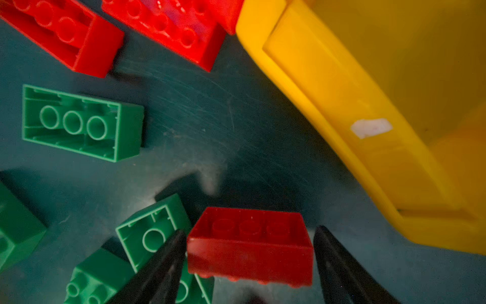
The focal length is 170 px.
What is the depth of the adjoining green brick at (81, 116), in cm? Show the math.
True size: about 3.1 cm
Opposite edges: (75, 152), (85, 96)
Size in the image = sqrt((85 - 75)^2 + (152 - 96)^2) = 57 px
Distance = focal length * true size / size in the image = 170 * 3.1 / 57 = 9.2 cm
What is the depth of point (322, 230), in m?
0.089
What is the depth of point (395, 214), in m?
0.074
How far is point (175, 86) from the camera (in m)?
0.114
